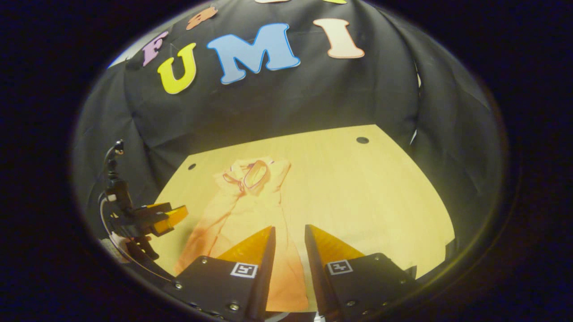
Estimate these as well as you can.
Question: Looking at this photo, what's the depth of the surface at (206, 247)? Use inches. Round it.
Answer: ~10 inches

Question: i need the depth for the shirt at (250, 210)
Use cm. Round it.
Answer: ~35 centimeters

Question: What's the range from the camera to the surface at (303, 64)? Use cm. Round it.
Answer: ~46 centimeters

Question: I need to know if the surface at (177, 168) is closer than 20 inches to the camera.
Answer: no

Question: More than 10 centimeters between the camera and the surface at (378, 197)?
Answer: yes

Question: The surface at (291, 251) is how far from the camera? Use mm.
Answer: ~246 millimeters

